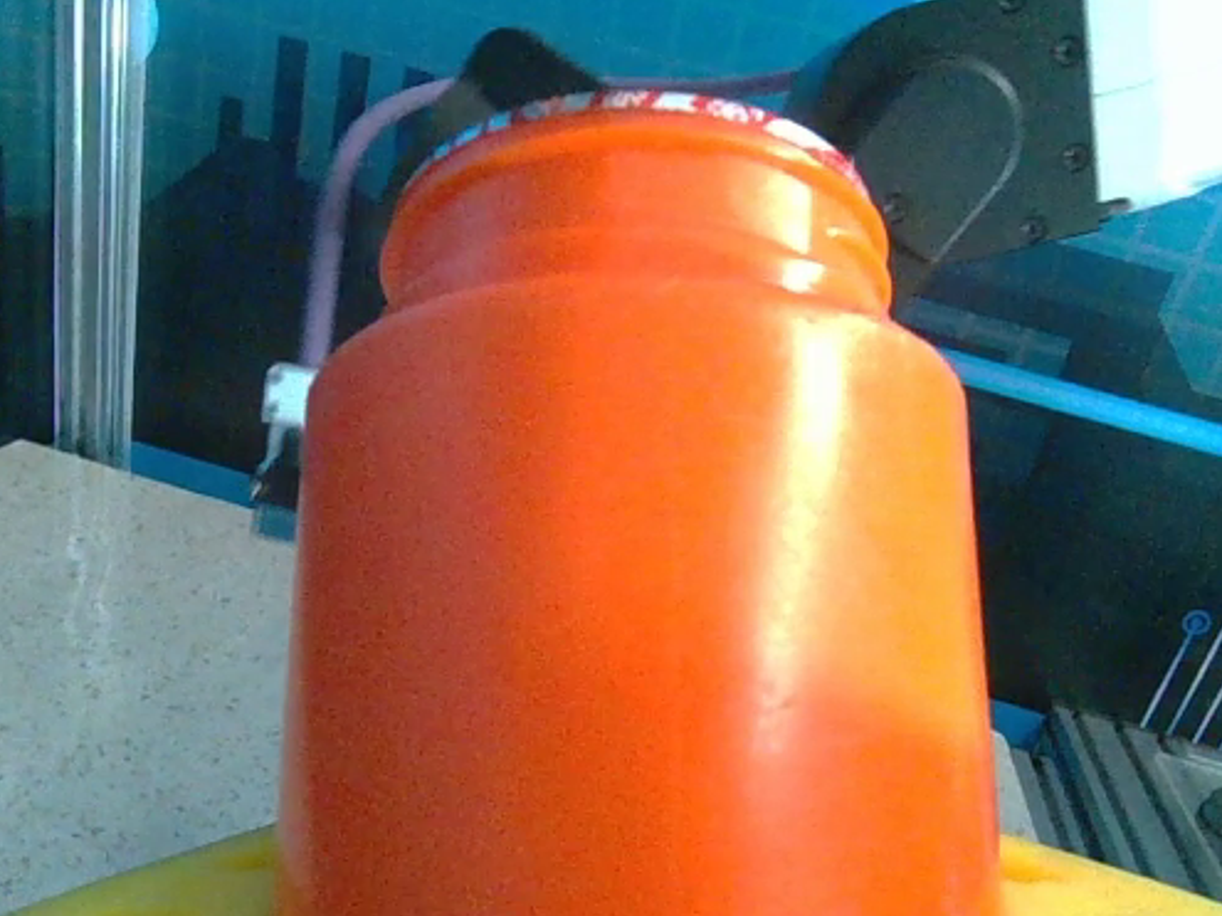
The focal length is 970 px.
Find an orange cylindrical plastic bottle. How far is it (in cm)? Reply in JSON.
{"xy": [638, 818], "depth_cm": 5.0}
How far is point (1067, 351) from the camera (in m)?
0.587
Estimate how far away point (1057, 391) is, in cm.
59.5
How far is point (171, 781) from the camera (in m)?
0.417
